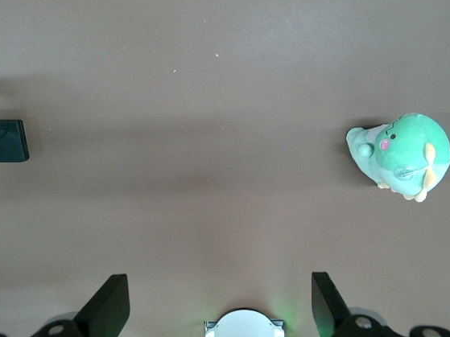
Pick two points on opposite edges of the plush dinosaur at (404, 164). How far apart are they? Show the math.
Real size ≈ 12.1 cm
Opposite edges: (393, 122), (413, 198)
Apparent size = √((413 - 393)² + (198 - 122)²) = 79 px
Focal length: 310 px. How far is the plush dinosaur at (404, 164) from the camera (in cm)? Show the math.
Depth = focal length · real size / apparent size = 310 · 12.1 / 79 = 47.5 cm
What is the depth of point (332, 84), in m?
0.582
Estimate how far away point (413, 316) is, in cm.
73.2
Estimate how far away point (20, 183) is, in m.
0.643
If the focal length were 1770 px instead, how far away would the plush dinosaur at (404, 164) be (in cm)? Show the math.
Depth = focal length · real size / apparent size = 1770 · 12.1 / 79 = 271.1 cm
